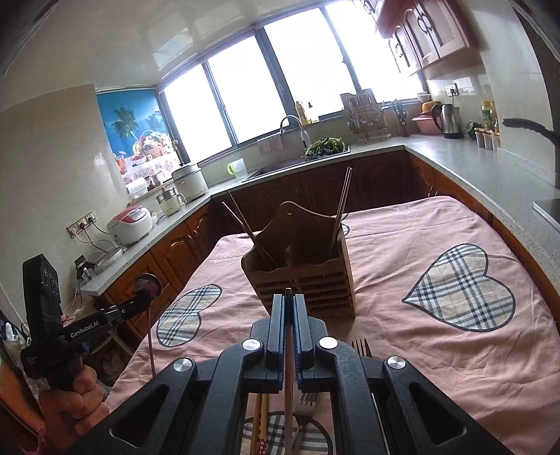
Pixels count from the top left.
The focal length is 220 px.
The depth of the spot at pixel (201, 133) minus the depth of the spot at pixel (390, 156) comes out to 1.07 metres.
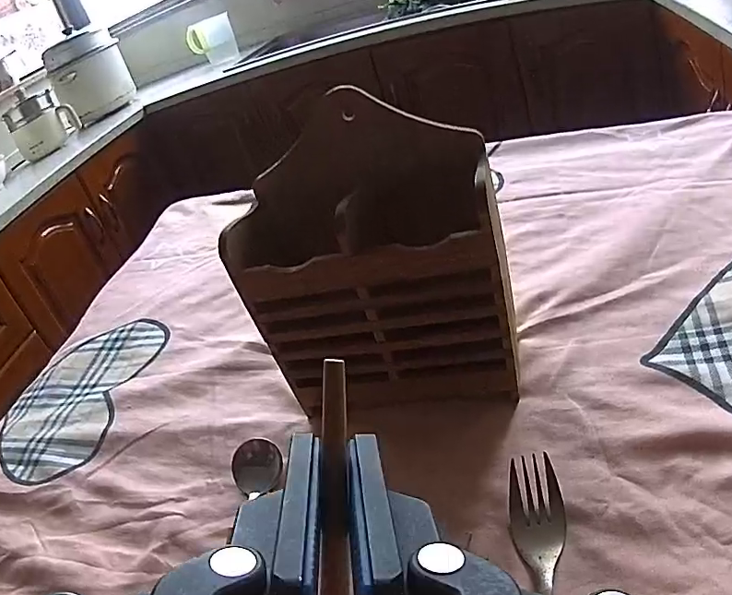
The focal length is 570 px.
The depth of the spot at pixel (167, 162) minus the depth of the spot at pixel (469, 399) comes out to 1.30 metres.
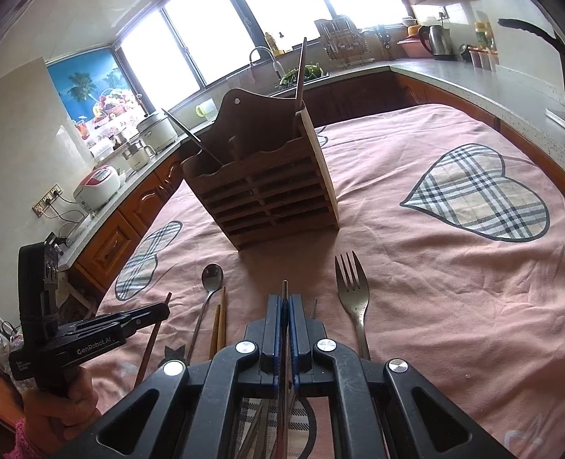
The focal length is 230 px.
The depth of the spot at pixel (369, 63) minus the depth of the spot at pixel (391, 325) comes out to 1.02 metres.
